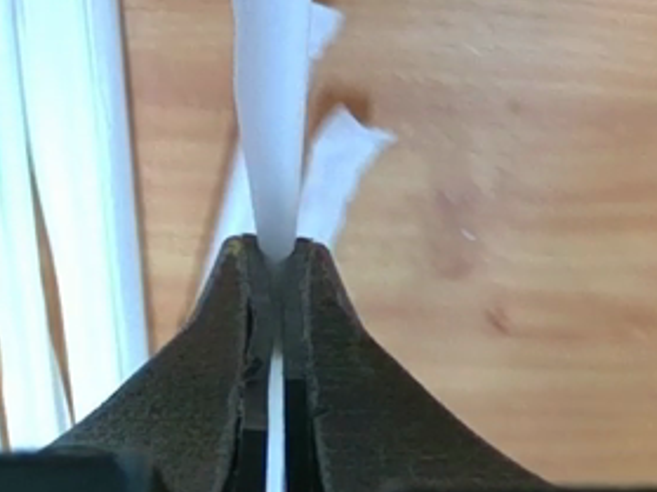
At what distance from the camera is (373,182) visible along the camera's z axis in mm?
231

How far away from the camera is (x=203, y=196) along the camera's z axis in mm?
226

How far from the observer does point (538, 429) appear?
0.277 metres

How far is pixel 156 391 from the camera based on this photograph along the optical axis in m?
0.091

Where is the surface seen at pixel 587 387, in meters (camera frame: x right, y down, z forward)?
(0.067, 0.036, 0.271)

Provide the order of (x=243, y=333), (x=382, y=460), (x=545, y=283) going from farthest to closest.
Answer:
(x=545, y=283) → (x=243, y=333) → (x=382, y=460)

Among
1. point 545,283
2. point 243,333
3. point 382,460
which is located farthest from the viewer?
point 545,283

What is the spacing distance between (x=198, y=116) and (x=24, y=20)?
0.137 feet

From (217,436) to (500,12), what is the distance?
0.154 meters

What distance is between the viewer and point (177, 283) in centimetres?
23.7

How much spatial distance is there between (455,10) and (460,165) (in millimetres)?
37

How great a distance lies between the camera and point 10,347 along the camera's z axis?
23.7 centimetres

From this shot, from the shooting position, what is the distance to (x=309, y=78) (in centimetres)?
21.6

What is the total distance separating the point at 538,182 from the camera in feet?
0.777

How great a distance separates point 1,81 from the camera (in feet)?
0.662

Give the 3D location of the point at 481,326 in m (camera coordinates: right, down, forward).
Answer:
(0.037, 0.019, 0.256)

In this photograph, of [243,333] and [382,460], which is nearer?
[382,460]

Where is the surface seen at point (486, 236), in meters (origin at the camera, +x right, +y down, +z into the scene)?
(0.037, -0.003, 0.243)

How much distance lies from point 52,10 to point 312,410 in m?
0.134

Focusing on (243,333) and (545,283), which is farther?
(545,283)

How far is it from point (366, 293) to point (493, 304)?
32 millimetres

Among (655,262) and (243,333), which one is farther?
(655,262)

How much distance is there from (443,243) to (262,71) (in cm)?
12.3
